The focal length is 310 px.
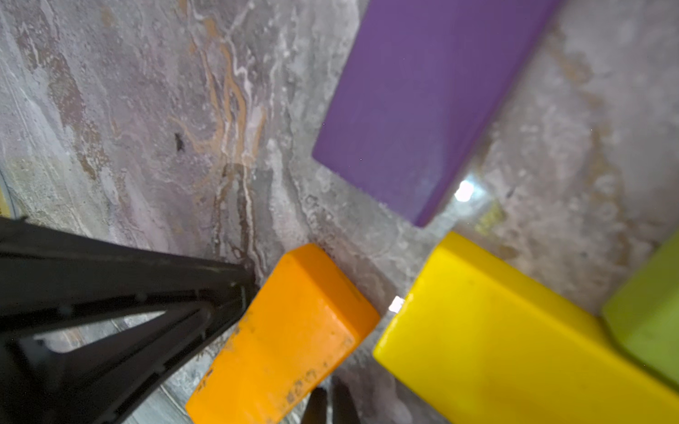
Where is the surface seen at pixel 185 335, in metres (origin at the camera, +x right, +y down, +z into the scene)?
(-0.047, 0.035, 0.090)

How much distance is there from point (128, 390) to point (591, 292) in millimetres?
114

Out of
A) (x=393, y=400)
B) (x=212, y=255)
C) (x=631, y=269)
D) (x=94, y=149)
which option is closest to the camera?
(x=631, y=269)

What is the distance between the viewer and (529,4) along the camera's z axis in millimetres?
48

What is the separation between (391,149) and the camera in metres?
0.06

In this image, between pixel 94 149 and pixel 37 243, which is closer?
pixel 37 243

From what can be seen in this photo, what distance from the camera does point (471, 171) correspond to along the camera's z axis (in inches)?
2.72

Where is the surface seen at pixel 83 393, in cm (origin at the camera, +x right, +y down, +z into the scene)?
(-7.3, 4.8, 8.1)

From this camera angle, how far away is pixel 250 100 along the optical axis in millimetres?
94

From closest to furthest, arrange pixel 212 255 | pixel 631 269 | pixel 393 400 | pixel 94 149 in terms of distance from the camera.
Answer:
pixel 631 269, pixel 393 400, pixel 212 255, pixel 94 149

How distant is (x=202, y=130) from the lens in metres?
0.11

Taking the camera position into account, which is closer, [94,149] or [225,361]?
[225,361]

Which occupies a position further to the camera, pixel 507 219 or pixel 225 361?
pixel 225 361

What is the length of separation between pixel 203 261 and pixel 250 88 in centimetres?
5.2

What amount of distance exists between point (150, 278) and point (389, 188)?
0.213ft

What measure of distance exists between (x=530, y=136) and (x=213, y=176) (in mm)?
93

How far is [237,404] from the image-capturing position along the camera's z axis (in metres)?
0.10

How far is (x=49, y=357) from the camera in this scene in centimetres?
9.0

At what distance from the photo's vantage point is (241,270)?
0.10 metres

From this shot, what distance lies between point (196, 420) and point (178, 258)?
65mm

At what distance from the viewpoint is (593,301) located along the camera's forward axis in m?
0.06

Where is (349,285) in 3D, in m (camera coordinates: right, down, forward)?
(0.003, 0.019, 0.084)

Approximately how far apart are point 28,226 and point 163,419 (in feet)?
0.42
